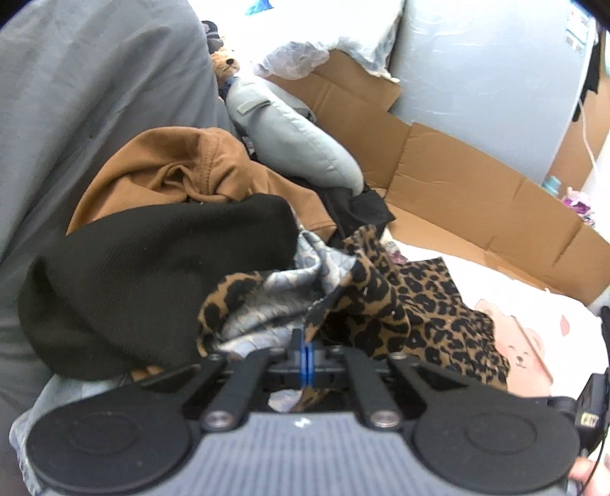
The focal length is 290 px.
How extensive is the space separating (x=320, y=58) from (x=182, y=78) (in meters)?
0.282

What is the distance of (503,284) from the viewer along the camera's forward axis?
49.0 centimetres

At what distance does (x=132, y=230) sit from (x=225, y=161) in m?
0.093

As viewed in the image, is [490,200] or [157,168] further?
[490,200]

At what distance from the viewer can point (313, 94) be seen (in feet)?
1.649

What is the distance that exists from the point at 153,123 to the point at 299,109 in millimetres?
345

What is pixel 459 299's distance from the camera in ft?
1.083

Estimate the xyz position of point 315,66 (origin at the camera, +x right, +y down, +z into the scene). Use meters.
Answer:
(0.023, -0.384, 0.433)

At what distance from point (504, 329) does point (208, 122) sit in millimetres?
580

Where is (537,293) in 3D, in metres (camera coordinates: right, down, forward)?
(0.552, 0.057, 0.492)

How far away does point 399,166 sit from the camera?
0.581 m

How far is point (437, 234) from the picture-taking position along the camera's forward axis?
23.60 inches

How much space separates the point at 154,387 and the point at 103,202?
0.197 meters

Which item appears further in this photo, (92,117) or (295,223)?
(295,223)

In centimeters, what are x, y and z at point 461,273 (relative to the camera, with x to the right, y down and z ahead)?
(30.8, 0.9, 48.6)

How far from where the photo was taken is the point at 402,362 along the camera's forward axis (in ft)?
0.288

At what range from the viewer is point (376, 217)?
15.05 inches

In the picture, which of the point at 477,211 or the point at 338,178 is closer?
the point at 338,178

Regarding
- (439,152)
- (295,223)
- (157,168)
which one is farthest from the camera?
(439,152)

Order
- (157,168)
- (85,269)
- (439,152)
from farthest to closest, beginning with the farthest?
(439,152), (157,168), (85,269)

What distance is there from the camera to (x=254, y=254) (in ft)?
0.808

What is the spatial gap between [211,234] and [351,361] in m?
0.165

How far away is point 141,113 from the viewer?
21.7 cm
